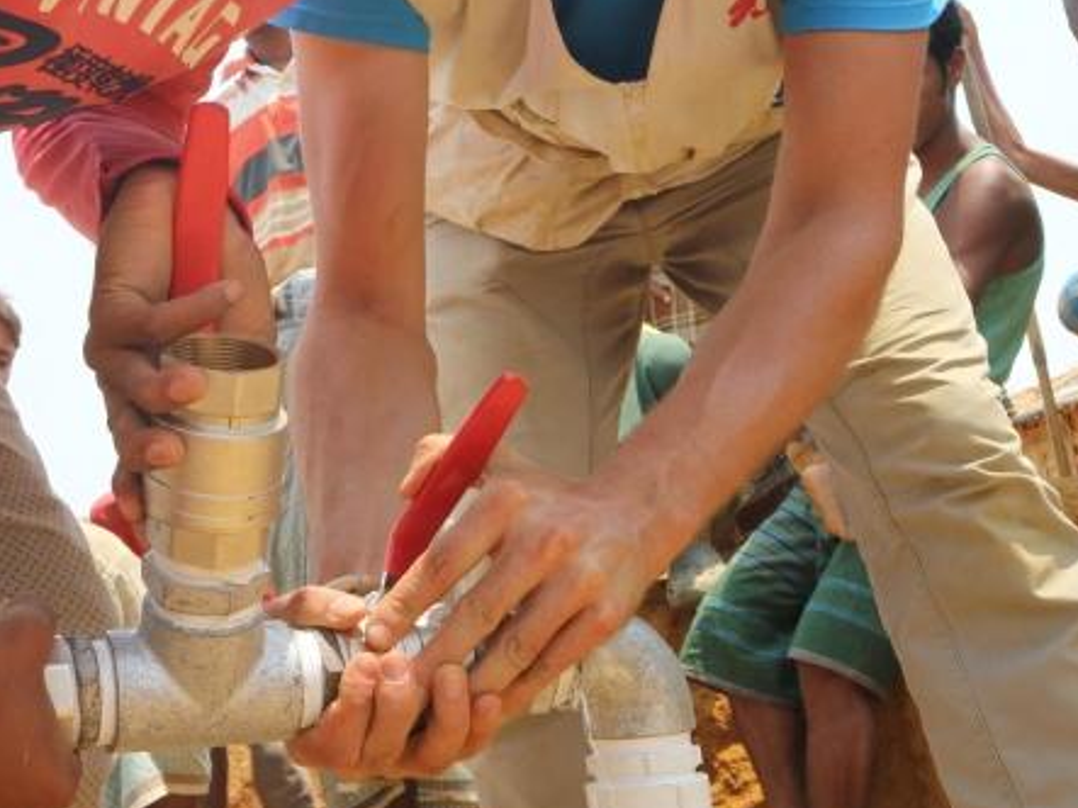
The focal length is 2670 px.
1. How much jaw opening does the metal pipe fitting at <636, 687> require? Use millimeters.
Around 58 mm, I'd say.
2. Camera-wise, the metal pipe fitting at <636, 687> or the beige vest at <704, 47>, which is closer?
That would be the metal pipe fitting.
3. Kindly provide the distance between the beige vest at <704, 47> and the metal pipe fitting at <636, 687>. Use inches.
22.8 in or so.
